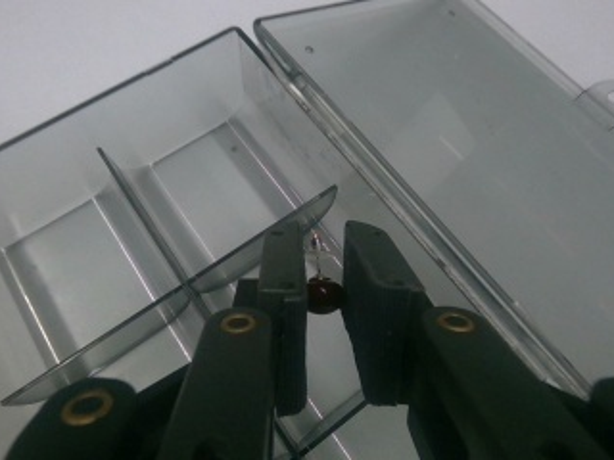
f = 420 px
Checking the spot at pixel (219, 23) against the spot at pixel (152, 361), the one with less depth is the spot at pixel (152, 361).
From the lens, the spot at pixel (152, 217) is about 0.159 m away.
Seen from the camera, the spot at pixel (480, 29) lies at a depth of 0.202 m.
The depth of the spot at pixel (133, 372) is 0.138 m.
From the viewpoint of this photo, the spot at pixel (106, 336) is 0.118 m away.
